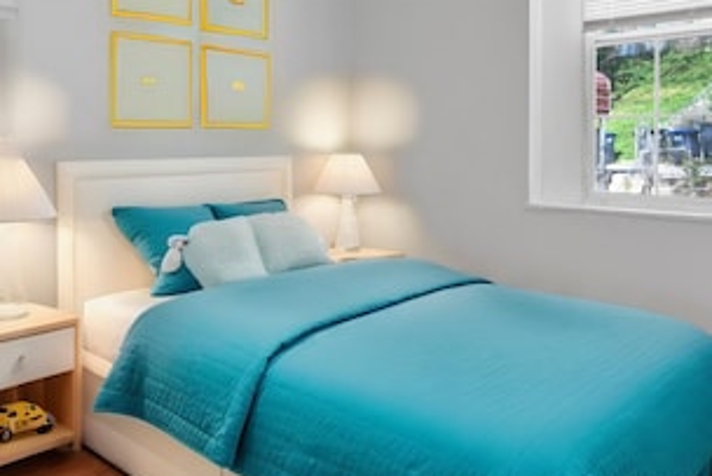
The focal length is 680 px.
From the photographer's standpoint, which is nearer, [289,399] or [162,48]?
[289,399]

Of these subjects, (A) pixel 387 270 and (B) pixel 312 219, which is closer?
(A) pixel 387 270

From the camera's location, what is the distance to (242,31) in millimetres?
3663

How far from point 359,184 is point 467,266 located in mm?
771

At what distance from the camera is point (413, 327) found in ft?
7.39

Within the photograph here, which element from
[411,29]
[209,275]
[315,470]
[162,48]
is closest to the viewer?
[315,470]

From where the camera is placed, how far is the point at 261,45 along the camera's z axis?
3.79m

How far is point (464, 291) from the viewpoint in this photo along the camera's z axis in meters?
2.75

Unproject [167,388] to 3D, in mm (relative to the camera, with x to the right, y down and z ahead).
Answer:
(-602, 462, 2240)

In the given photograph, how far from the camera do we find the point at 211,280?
9.08 feet

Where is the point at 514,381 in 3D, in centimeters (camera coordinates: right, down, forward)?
(40, 36, 184)

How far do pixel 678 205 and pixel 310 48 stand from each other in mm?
2217

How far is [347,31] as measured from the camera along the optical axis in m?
4.33

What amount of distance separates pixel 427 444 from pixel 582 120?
237 cm

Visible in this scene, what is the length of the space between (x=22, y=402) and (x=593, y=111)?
2914 mm

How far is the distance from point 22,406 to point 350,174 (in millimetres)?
2085

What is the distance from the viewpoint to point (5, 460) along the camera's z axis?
8.22 ft

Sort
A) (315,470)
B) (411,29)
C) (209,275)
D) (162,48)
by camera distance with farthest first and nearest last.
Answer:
(411,29) > (162,48) > (209,275) > (315,470)

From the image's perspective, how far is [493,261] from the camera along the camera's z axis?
3825 millimetres

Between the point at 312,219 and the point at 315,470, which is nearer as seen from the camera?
the point at 315,470

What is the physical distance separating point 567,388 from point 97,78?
2413 mm

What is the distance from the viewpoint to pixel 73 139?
3.02 meters

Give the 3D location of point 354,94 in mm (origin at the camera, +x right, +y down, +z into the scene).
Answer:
(-11, -948, 4394)
